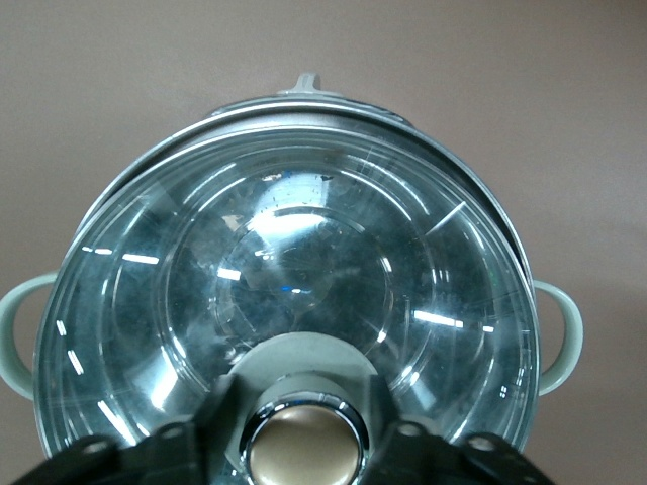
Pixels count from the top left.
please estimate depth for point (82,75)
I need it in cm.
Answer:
About 28.8 centimetres.
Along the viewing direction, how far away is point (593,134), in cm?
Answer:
About 32.6 centimetres.
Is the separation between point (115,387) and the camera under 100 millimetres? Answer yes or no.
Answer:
No.
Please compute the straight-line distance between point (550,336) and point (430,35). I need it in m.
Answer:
About 0.277 metres.
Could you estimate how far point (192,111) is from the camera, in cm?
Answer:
About 29.9 centimetres.
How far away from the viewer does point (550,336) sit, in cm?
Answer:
About 34.9 centimetres.
